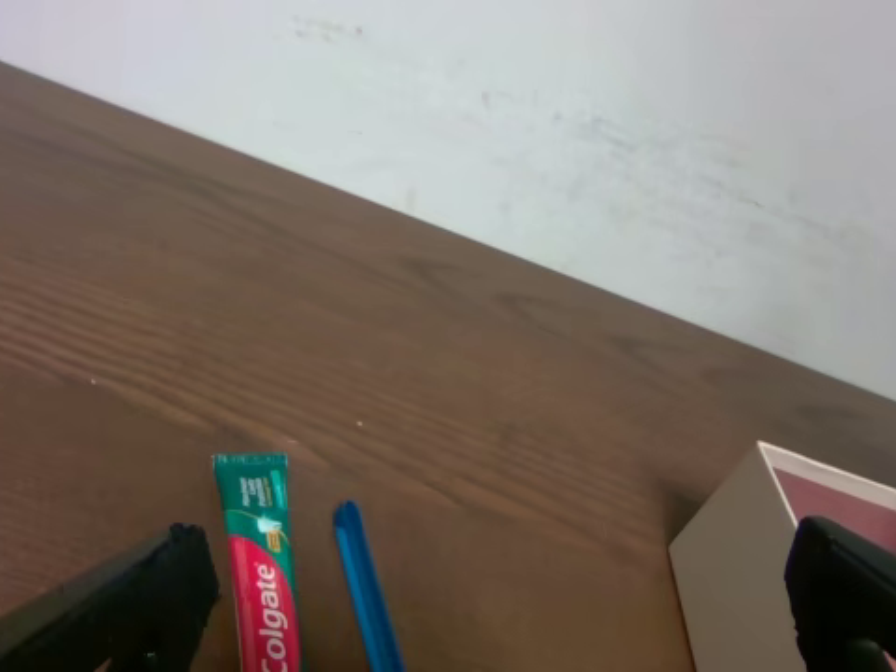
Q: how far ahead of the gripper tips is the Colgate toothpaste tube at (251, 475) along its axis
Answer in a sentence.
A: Projected onto the approach axis, the distance from the fingertips to the Colgate toothpaste tube at (251, 475) comes to 155 mm.
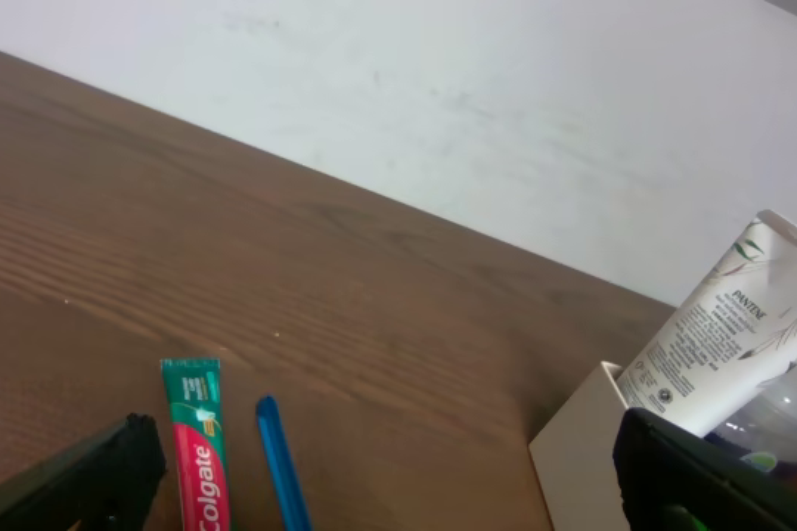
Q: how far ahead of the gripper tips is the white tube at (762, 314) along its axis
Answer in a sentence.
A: Projected onto the approach axis, the distance from the fingertips to the white tube at (762, 314) comes to 127 mm.
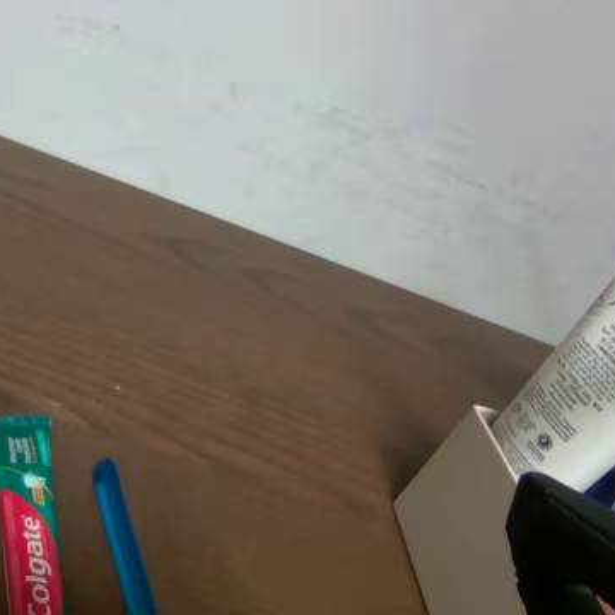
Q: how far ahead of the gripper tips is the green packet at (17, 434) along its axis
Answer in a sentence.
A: Projected onto the approach axis, the distance from the fingertips to the green packet at (17, 434) comes to 155 mm.
